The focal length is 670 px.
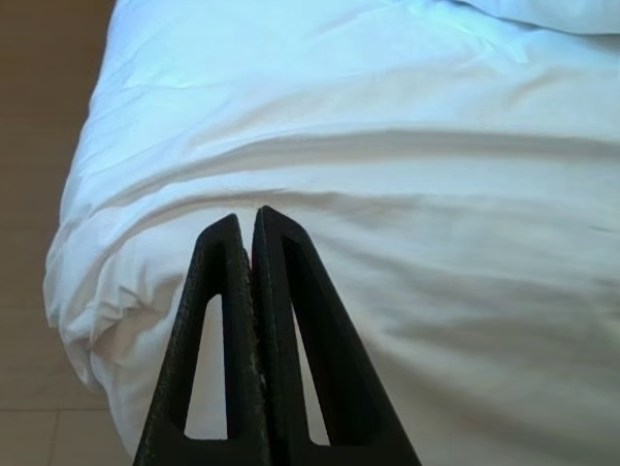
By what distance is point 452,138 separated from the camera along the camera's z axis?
1.310 ft

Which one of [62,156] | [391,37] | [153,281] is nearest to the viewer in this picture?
[153,281]

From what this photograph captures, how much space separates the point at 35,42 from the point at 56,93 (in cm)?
27.5

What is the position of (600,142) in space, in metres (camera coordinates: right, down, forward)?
(0.154, -0.048, 0.398)

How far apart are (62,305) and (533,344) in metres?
0.270

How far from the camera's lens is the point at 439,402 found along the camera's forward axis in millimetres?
417

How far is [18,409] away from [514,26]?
755 millimetres

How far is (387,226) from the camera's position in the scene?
379 mm

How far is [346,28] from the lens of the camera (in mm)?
513

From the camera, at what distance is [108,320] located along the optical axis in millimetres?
378

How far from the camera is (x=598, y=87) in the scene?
17.95 inches

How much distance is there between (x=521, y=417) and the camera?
42.6 cm

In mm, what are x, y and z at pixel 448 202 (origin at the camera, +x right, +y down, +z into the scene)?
(72, -16, 383)

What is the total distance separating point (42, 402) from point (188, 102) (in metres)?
0.628

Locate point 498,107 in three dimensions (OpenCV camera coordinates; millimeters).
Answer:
(108, -73, 426)

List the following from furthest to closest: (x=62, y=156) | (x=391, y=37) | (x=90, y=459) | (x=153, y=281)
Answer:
(x=62, y=156) → (x=90, y=459) → (x=391, y=37) → (x=153, y=281)

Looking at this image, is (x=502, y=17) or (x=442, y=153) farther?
(x=502, y=17)

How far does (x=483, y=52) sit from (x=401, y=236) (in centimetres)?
18.0

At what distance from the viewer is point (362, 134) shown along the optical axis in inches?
15.46

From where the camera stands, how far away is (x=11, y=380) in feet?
2.954

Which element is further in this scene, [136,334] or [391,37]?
[391,37]

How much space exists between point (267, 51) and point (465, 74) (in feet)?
0.431

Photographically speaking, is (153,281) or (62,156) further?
(62,156)
